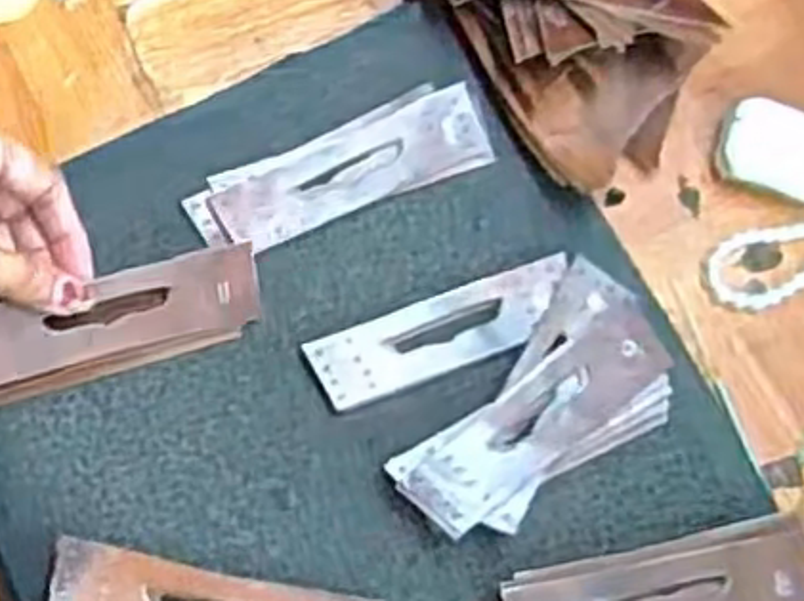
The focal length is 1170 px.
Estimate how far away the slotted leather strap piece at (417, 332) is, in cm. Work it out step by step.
Edge pixels: (306, 360), (567, 264)
Real size: about 11.6 cm
Size in the image = sqrt((567 - 306)^2 + (360 - 264)^2) = 278 px
Depth = focal length * real size / size in the image = 1170 * 11.6 / 278 = 48.8 cm
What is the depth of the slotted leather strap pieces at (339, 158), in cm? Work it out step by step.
Edge pixels: (194, 224), (480, 115)
Real size: about 13.4 cm
Size in the image = sqrt((480 - 194)^2 + (224 - 115)^2) = 306 px
Depth = focal length * real size / size in the image = 1170 * 13.4 / 306 = 51.2 cm
